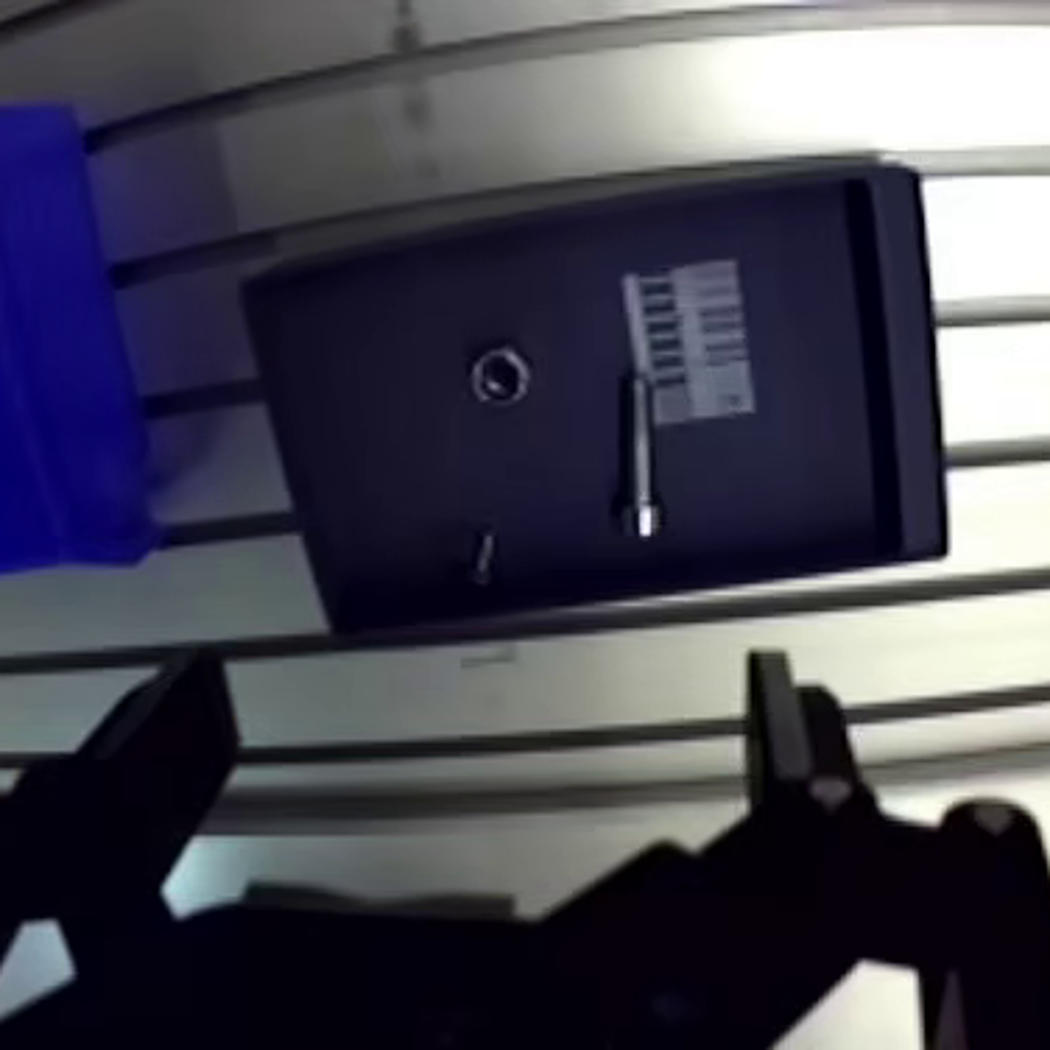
Input: is the white printed label over 0.7 inches wide
(A) No
(B) Yes
Output: B
Input: Roughly how long would you say the white printed label is?
(A) 2 inches
(B) 4 inches
Output: A
Input: How far is the white printed label from me, looking through this camera?
(A) 7 inches
(B) 13 inches
Output: B
